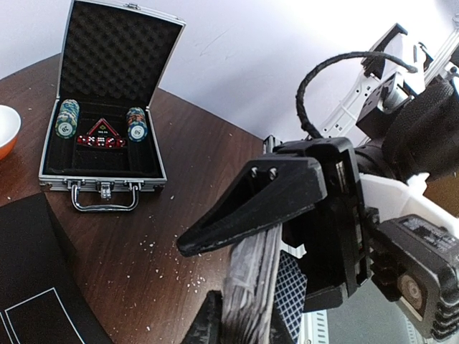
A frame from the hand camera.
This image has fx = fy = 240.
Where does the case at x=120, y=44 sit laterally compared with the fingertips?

Left: 8.4 inches.

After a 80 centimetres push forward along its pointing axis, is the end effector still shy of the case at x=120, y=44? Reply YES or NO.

NO.

